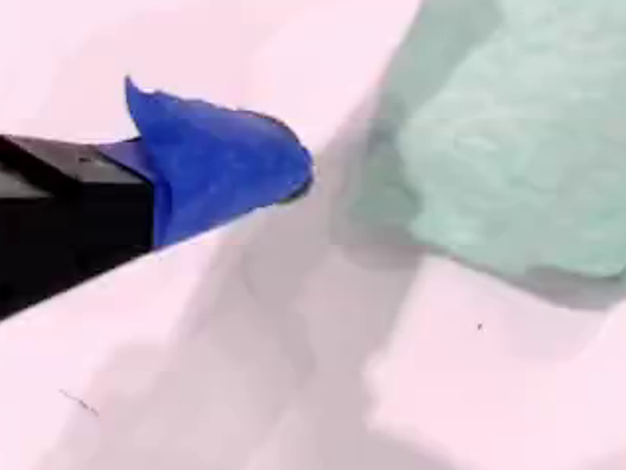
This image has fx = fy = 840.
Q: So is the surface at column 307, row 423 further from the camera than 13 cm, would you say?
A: Yes
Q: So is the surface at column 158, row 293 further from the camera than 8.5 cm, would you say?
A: Yes
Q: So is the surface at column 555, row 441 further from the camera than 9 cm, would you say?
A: Yes
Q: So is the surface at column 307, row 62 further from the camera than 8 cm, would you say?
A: Yes
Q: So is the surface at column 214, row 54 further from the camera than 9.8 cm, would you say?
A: Yes
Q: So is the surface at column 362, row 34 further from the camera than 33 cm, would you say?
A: No
